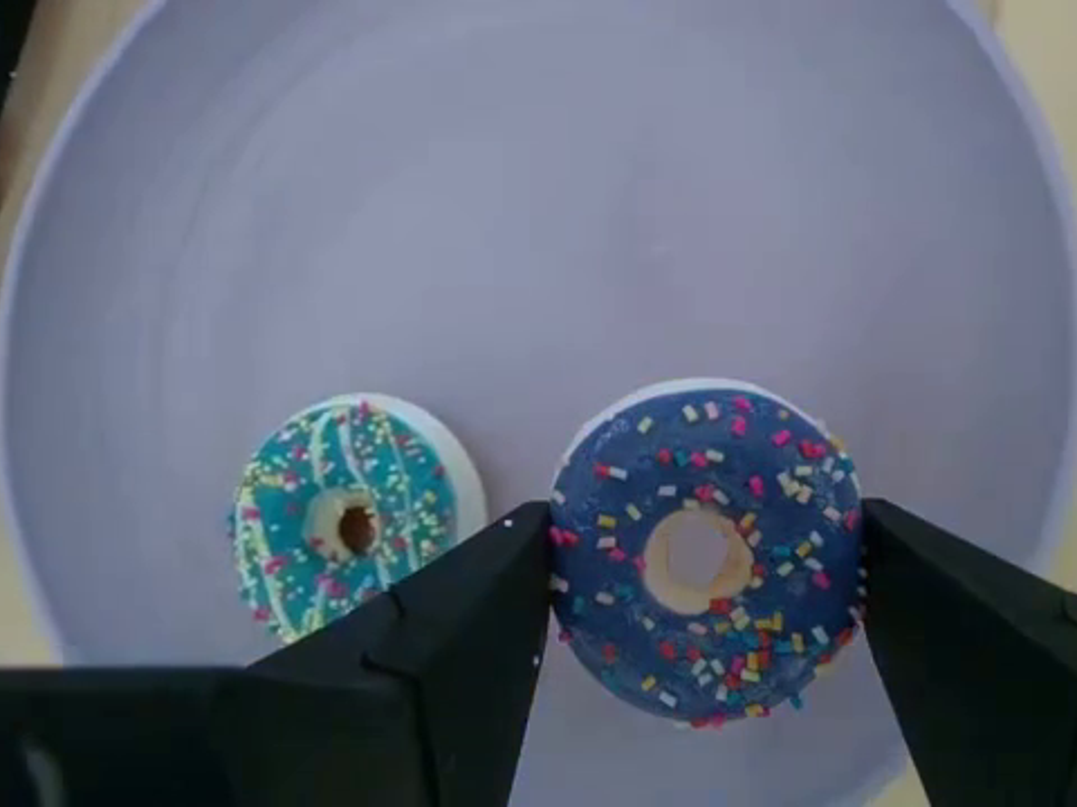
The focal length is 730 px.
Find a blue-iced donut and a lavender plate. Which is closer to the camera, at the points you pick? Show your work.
Blue-iced donut: pixel (705, 449), depth: about 9.0 cm
Lavender plate: pixel (494, 209), depth: about 13.9 cm
Compare the depths: 9.0 < 13.9
Closer to the camera: blue-iced donut
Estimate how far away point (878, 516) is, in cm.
9.7
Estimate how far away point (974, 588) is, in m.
0.07
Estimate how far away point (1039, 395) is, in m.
0.12
